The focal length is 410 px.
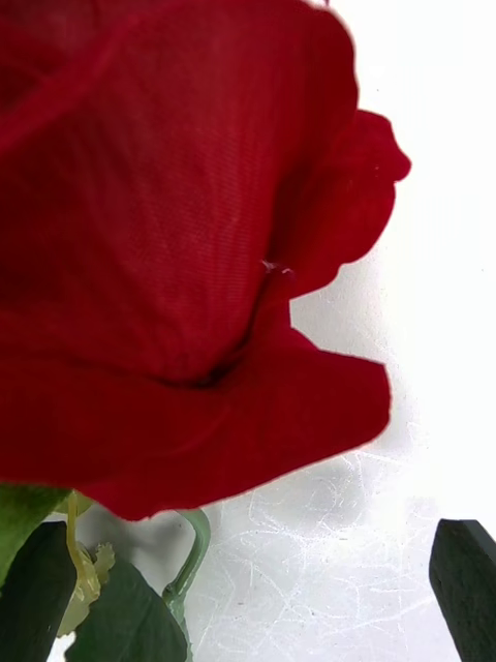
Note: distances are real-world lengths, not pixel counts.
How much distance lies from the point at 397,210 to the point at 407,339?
0.03 meters

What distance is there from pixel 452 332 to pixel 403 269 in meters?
0.02

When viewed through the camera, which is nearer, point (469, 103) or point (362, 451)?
point (469, 103)

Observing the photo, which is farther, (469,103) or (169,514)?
(169,514)

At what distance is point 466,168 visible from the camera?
95 mm

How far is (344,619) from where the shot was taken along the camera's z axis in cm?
13.5

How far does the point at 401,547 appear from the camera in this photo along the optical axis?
0.418 feet

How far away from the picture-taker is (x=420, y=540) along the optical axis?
127 mm

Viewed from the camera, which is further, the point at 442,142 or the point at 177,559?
the point at 177,559

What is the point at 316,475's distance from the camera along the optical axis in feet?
0.39

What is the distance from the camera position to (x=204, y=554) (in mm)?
124

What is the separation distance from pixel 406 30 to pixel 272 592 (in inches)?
6.20

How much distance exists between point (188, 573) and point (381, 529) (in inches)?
2.43

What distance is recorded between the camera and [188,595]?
0.423ft

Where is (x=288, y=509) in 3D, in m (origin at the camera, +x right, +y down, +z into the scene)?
(0.014, 0.053, 0.121)

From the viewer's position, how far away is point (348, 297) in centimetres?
10.3

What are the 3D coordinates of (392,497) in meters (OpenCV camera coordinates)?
(0.045, 0.050, 0.122)

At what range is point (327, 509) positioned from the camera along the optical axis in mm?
122

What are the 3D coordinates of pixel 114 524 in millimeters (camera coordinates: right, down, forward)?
(-38, 58, 121)

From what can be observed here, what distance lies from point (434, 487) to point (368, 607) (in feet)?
0.16

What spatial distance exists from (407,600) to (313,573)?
0.04 m
